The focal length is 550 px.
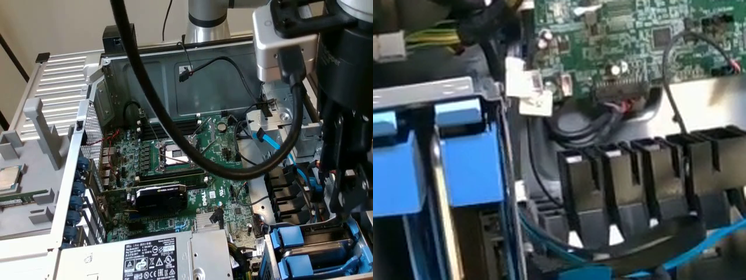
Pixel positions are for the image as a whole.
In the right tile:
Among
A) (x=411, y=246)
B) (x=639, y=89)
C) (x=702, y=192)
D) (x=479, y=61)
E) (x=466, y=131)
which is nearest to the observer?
(x=466, y=131)

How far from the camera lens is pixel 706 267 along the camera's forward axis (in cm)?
28.9

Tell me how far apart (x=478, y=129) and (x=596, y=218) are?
9.9 cm

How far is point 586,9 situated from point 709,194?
13.2 centimetres

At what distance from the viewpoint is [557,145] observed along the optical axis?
1.181 feet

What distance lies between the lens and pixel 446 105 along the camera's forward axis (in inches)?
7.79

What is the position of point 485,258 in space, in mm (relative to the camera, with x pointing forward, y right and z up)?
(216, -30, -47)

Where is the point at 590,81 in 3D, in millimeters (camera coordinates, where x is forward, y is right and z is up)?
(346, 19, 37)

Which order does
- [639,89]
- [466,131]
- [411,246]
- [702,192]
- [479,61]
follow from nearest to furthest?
[466,131] < [411,246] < [702,192] < [479,61] < [639,89]

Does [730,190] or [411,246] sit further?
[730,190]

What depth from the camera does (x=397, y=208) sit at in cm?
20.1

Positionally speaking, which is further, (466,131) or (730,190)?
(730,190)

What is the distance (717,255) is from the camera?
0.957 ft

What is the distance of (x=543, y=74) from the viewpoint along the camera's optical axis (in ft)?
1.12

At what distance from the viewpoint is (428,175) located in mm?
214

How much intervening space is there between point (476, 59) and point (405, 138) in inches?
4.81

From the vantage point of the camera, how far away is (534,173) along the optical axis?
0.36 metres

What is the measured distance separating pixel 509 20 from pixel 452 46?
35 mm

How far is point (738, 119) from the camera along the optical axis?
1.257 feet

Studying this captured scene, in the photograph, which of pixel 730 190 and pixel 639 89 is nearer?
pixel 730 190

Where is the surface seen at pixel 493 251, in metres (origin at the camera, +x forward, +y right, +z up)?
(0.216, -0.026, -0.044)

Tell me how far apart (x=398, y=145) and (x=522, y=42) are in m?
0.11

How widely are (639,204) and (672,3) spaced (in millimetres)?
135
